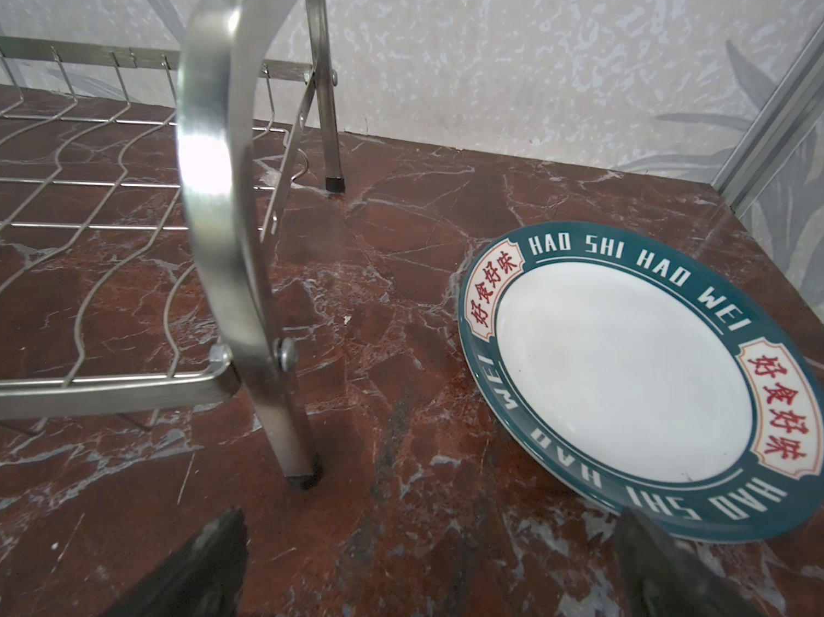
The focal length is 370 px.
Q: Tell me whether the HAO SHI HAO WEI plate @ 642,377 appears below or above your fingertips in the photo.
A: above
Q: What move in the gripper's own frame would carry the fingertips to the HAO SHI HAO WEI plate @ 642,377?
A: right by 13.1 centimeters / down by 4.3 centimeters / forward by 11.7 centimeters
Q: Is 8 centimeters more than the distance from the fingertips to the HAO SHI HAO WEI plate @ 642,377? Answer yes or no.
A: no
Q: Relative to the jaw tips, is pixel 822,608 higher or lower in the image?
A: lower
